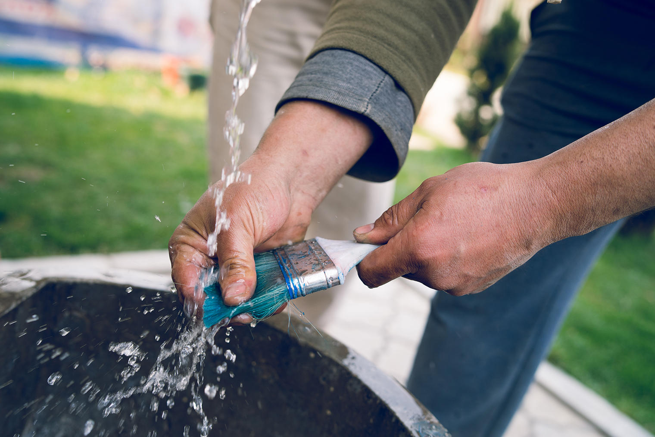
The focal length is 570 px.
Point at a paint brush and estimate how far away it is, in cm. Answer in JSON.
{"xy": [289, 277], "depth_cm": 36.5}
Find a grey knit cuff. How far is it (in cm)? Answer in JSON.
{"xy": [363, 100], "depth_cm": 42.8}
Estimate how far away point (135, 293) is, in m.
0.415
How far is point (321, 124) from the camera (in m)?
0.437
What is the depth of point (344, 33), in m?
0.441
